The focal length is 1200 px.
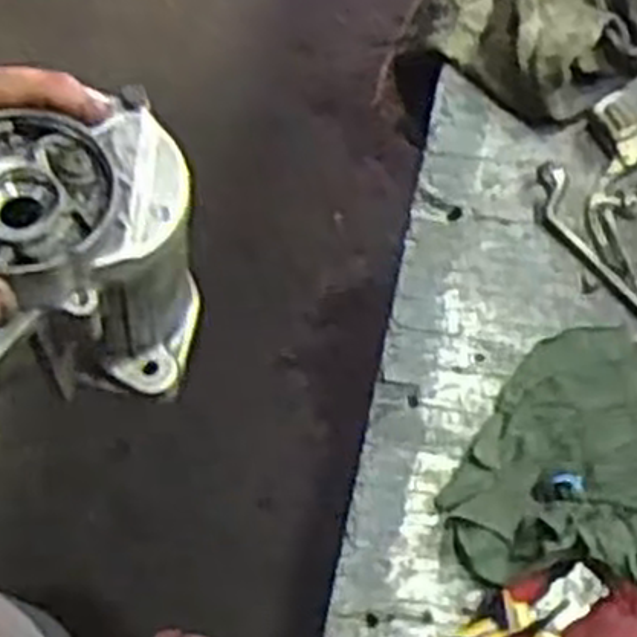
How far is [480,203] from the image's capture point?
74.4cm

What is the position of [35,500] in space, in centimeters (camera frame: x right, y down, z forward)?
(-37.8, 24.3, 158.1)

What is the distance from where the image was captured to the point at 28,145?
504 millimetres

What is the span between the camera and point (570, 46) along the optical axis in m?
0.720

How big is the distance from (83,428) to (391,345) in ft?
3.240

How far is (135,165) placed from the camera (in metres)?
0.512

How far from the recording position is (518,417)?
0.679 metres

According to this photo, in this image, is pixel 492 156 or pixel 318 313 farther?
pixel 318 313

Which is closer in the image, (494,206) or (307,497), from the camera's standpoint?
(494,206)

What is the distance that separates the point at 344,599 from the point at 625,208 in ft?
0.968

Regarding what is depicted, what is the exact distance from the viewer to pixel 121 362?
54.6cm

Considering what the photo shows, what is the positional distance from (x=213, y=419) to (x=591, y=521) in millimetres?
1043

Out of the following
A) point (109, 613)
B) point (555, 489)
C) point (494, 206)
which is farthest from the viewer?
point (109, 613)

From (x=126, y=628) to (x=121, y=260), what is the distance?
1.158 metres

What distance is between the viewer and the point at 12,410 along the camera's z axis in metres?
1.579

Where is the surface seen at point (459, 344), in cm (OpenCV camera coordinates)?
(8.3, 1.6, 70.9)

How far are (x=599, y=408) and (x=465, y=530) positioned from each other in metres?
0.105

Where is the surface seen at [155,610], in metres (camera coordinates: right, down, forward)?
(-0.217, 0.387, 1.563)

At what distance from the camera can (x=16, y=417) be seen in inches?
62.36

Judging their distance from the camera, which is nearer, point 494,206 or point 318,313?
point 494,206

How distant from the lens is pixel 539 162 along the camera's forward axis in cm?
75.2

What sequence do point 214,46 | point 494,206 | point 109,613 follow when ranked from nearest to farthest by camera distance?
1. point 494,206
2. point 109,613
3. point 214,46

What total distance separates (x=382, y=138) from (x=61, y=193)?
1.276 metres
